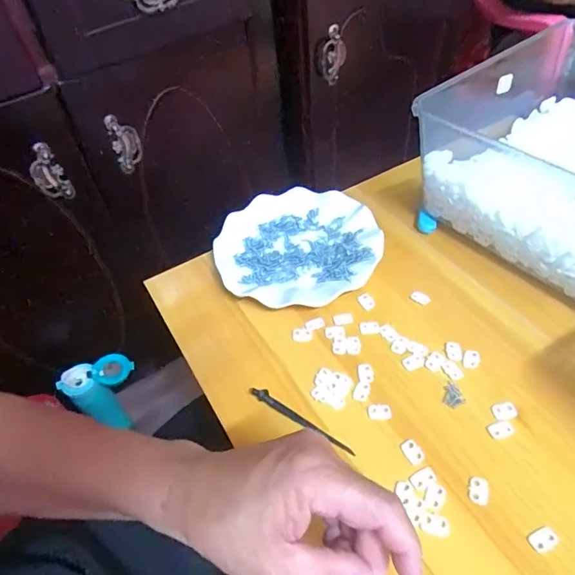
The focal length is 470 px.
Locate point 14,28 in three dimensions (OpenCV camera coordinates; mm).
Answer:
(-310, -294, 531)

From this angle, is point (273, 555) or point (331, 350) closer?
point (273, 555)

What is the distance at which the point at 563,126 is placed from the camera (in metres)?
0.595

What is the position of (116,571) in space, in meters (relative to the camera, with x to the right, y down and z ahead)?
(-0.151, 0.251, 0.414)

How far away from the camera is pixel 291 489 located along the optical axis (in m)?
0.239

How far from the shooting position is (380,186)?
2.004 feet

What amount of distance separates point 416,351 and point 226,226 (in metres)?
0.257

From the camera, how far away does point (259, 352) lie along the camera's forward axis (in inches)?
17.76

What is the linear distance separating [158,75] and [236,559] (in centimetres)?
62.0

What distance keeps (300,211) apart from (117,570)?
414 millimetres

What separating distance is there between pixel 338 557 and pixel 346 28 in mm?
736

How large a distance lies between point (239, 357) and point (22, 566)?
0.250 meters

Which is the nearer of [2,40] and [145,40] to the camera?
[2,40]

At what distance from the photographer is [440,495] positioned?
1.158 ft

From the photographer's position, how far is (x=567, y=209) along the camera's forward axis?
538 millimetres

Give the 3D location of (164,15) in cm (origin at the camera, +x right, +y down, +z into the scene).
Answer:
(-15.8, -35.0, 60.3)

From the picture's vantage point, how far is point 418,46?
85.8cm

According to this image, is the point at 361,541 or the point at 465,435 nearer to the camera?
the point at 361,541

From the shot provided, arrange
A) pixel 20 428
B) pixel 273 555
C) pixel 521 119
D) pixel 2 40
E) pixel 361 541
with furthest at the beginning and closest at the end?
pixel 521 119 > pixel 2 40 > pixel 20 428 > pixel 361 541 > pixel 273 555

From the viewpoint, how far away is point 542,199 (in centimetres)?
54.5

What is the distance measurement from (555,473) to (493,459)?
0.044m

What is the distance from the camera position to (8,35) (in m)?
0.528

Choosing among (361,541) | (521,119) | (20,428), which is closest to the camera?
(361,541)
